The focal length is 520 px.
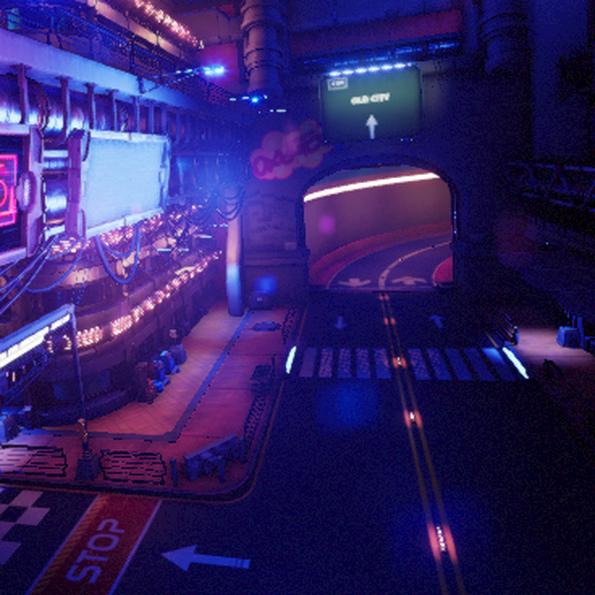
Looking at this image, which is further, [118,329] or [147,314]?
[147,314]

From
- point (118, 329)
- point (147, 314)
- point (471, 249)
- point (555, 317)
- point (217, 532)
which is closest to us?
point (217, 532)

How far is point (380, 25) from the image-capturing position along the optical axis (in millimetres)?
40350

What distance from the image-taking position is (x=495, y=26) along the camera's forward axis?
114 ft

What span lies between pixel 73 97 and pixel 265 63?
1011 inches

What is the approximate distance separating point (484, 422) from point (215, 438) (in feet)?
39.5

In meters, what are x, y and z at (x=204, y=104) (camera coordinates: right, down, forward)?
(-5.02, -10.43, 26.17)

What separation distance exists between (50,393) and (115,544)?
33.6 ft

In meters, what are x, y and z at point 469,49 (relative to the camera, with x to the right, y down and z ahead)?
(12.59, -18.60, 38.38)

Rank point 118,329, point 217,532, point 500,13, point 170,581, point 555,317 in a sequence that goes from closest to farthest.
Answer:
point 170,581, point 217,532, point 118,329, point 500,13, point 555,317

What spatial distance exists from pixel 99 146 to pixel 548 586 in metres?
17.8

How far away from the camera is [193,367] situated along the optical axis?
1271 inches

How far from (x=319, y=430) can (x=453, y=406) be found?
22.2 feet

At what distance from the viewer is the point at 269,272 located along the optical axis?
145 feet

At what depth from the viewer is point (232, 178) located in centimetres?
3688

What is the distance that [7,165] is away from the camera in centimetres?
1012

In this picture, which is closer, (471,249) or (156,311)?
(156,311)

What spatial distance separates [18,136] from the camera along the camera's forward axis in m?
10.3

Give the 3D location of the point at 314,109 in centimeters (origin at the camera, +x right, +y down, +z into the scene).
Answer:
(126, -1535, 4065)

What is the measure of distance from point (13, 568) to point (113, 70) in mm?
16676

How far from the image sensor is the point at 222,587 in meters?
16.8

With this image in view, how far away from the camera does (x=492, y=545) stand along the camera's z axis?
18.6 metres

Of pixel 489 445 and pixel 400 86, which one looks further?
pixel 400 86
